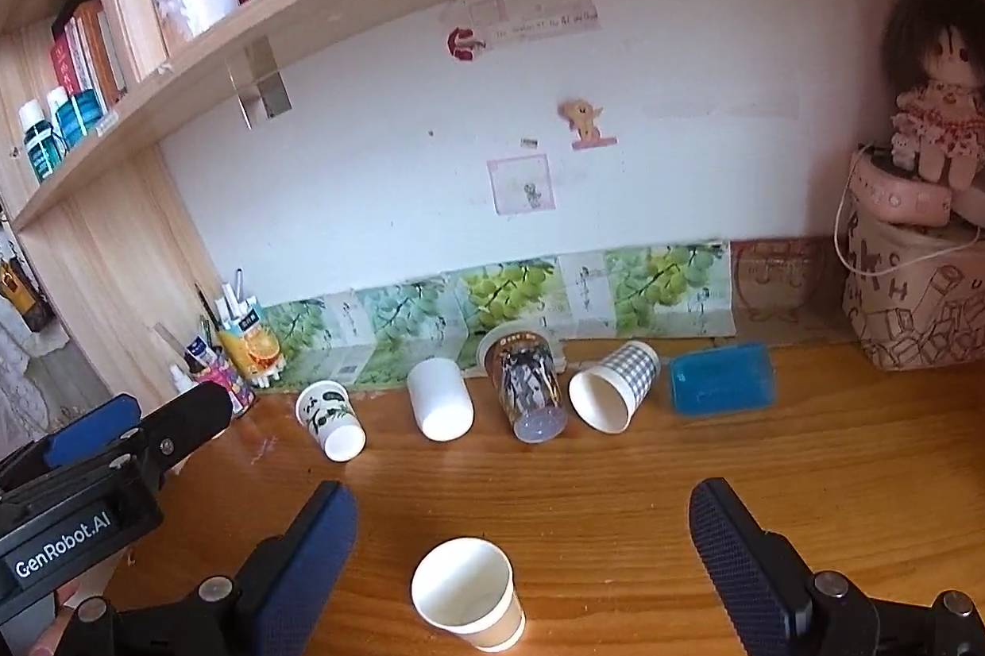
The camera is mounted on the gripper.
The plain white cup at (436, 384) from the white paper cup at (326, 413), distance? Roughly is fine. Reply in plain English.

Estimated: 14 cm.

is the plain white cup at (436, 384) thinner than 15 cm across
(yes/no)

Yes

